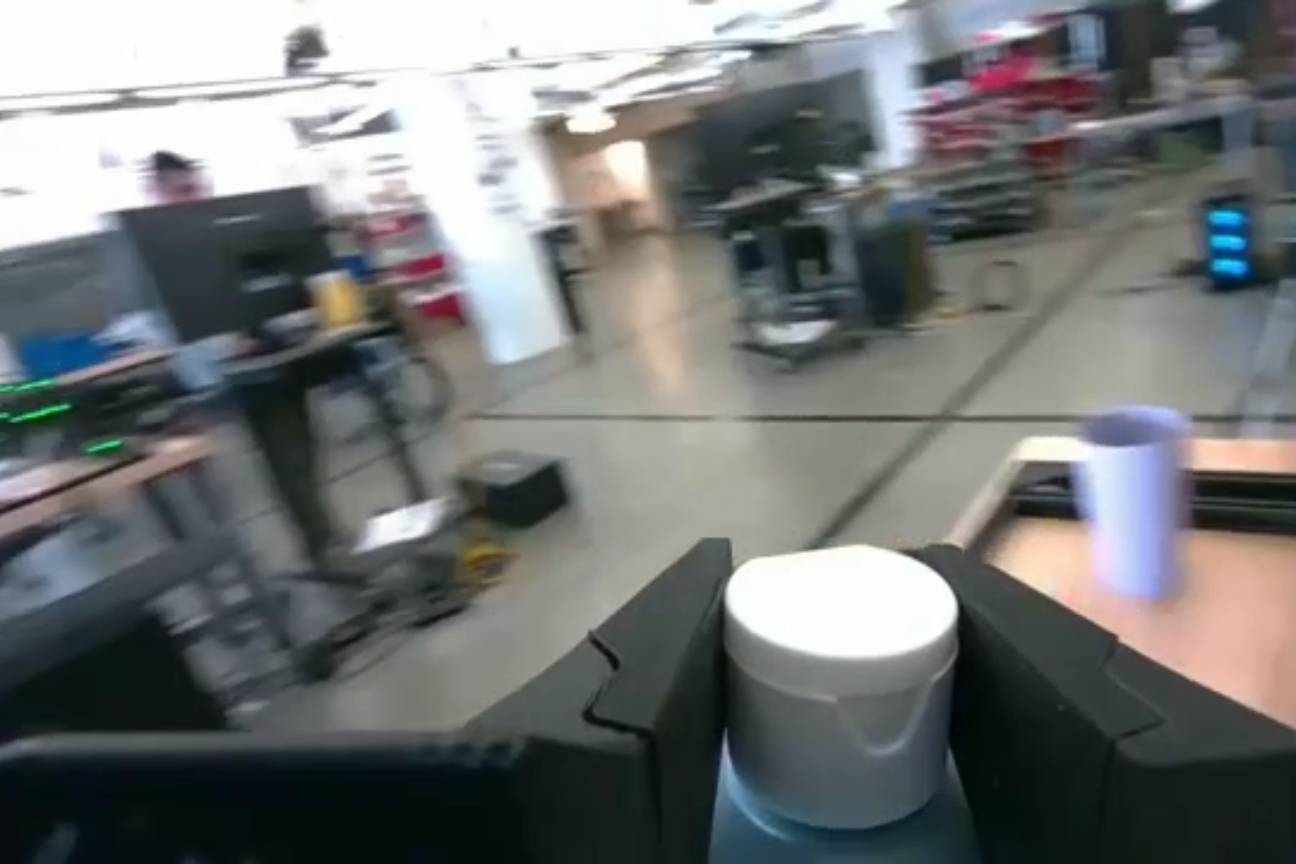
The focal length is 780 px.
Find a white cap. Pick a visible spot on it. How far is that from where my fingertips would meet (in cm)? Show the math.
Where the fingertips would meet: pixel (830, 575), depth ~ 11.0 cm
White cap: pixel (838, 613), depth ~ 8.3 cm
Ahead = object depth - fingertip depth = 8.3 - 11.0 = -2.7 cm
Right of the fingertips ~ -0.2 cm
Down from the fingertips ~ -0.1 cm
Distance = sqrt(ahead**2 + right**2 + down**2) = sqrt((-2.7)**2 + (-0.2)**2 + (-0.1)**2) = 2.7 cm
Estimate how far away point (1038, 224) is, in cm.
564.8
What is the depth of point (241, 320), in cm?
247.1
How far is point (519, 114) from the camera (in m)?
5.59
